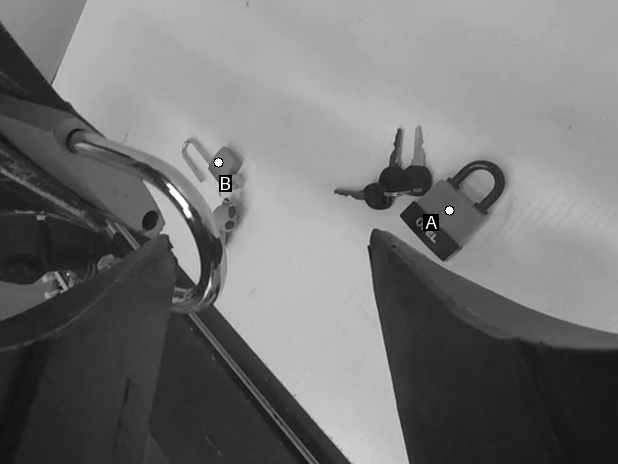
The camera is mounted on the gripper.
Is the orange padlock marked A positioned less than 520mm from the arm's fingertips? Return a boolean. true
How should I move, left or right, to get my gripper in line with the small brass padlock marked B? left
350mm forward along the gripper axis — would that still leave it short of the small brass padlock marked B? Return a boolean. false
